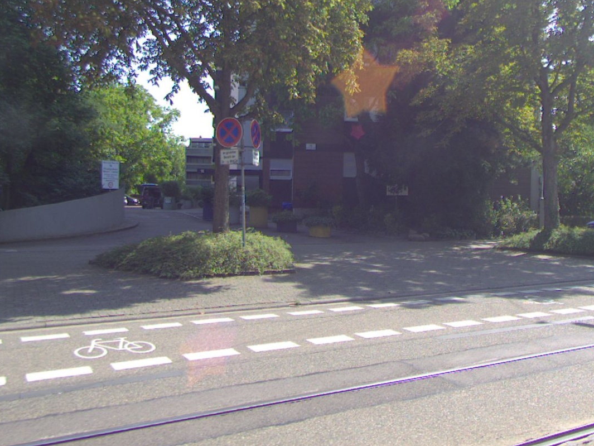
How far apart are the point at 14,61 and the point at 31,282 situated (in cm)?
1531

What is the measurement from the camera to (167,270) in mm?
10533

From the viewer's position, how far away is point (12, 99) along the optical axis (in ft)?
70.6

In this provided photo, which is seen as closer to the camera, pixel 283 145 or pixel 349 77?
pixel 349 77

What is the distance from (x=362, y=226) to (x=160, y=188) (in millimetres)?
24945

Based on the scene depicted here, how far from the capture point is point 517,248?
17.0 metres

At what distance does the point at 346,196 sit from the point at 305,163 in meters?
2.68

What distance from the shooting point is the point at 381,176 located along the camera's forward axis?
889 inches

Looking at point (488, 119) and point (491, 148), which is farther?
point (491, 148)

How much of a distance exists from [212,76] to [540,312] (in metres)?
8.08

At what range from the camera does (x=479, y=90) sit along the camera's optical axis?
1711 centimetres

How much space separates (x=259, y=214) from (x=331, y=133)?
19.1 ft

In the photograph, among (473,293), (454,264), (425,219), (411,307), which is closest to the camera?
(411,307)

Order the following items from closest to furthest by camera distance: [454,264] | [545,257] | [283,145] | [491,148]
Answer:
[454,264], [545,257], [491,148], [283,145]

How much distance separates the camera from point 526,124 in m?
20.4

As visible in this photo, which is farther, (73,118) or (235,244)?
(73,118)

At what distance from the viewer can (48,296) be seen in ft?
27.6

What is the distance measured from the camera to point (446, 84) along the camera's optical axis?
17969mm

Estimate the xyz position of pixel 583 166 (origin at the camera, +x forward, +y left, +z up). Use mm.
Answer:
(24457, -12988, 2464)

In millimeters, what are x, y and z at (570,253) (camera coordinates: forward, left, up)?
(16075, -8120, -864)

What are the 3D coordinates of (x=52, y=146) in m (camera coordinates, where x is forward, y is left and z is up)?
(24.40, 10.75, 3.26)

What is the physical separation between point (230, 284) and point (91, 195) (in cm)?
1567

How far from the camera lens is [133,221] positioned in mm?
25692
